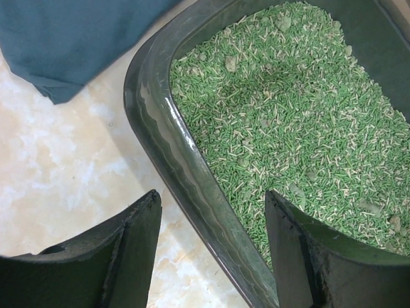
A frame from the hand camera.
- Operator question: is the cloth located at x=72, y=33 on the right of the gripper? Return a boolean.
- False
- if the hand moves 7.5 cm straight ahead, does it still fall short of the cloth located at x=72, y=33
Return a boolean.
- True
